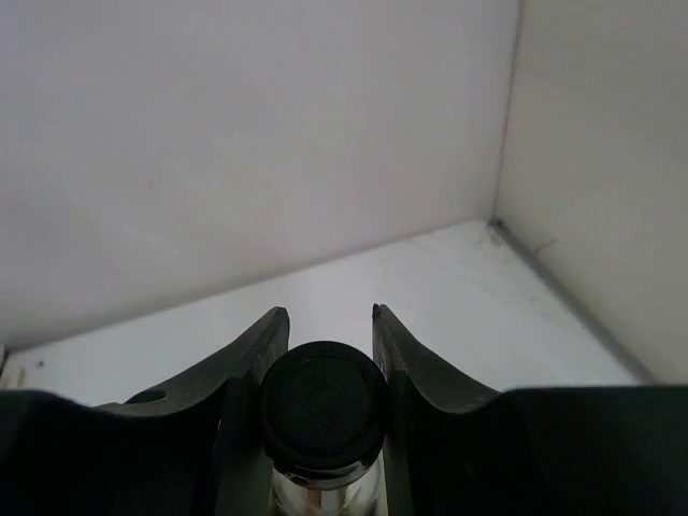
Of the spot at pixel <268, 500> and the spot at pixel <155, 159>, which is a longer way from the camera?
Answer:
spot at pixel <155, 159>
